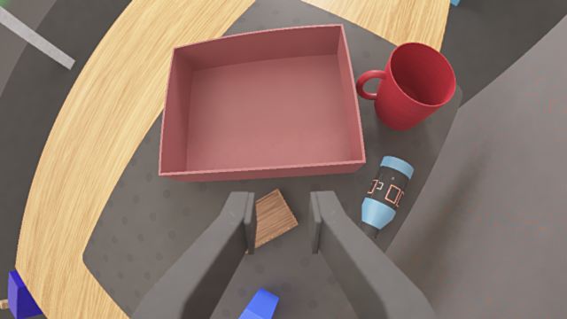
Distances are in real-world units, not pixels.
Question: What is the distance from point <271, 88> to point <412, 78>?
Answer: 22.6 centimetres

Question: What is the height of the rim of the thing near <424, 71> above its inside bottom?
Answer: 10.8 centimetres

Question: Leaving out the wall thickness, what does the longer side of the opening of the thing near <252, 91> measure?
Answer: 25.6 centimetres

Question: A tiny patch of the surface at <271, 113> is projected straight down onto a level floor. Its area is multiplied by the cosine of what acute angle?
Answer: 0 degrees

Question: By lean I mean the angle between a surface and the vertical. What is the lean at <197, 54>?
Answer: 0 degrees

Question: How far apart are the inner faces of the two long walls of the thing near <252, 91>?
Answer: 19.7 centimetres

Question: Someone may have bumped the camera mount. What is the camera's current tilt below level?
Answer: 77 degrees

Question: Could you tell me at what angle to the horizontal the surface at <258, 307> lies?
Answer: 90 degrees

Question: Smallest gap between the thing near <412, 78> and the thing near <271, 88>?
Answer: 0.6 centimetres

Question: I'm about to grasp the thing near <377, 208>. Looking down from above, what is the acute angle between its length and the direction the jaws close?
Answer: 61 degrees

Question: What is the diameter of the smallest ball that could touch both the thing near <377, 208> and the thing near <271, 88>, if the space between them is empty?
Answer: 2.7 centimetres

